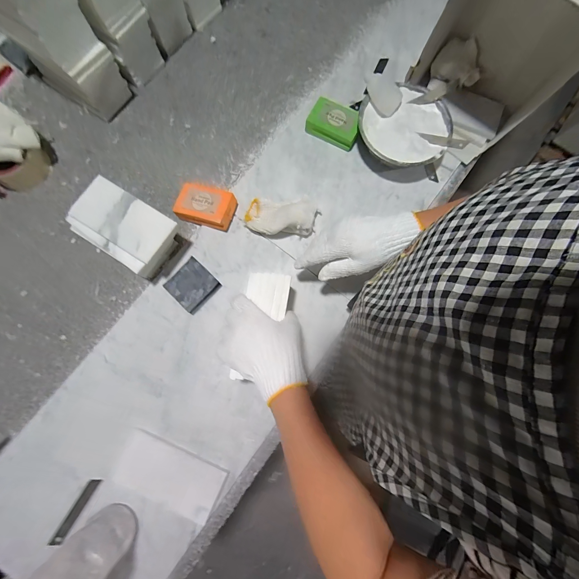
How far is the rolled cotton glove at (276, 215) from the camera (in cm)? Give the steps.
Edge pixels: (244, 215), (316, 217)
Real size ~ 12.3 cm
Size in the image = sqrt((316 - 244)**2 + (217 - 215)**2) = 72 px
Focal length ~ 270 px
Depth = focal length * real size / size in the image = 270 * 12.3 / 72 = 46.1 cm
